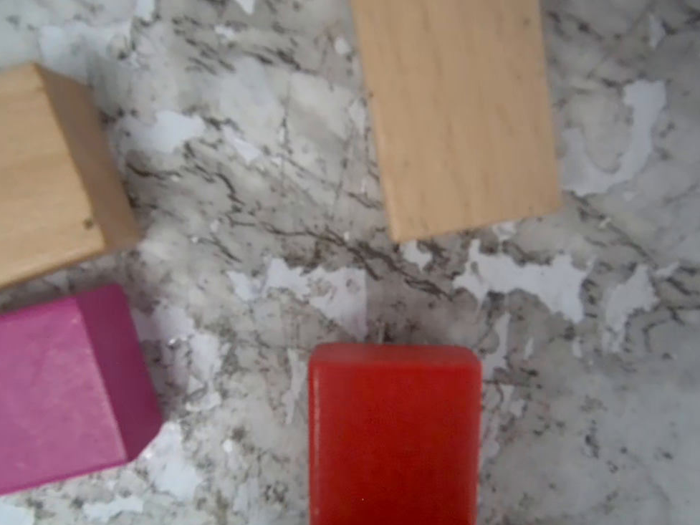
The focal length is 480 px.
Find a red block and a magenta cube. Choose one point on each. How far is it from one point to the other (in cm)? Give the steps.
Red block: pixel (395, 397), depth ≈ 7.6 cm
Magenta cube: pixel (36, 377), depth ≈ 8.3 cm
Offset in the image plane ≈ 6.2 cm
Depth offset = 8.3 − 7.6 = 0.7 cm
Distance = √(offset in the image plane² + depth offset²) = √(6.2² + 0.7²) = 6.2 cm
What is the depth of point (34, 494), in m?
0.102
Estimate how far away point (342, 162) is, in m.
0.093
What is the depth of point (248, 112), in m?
0.091
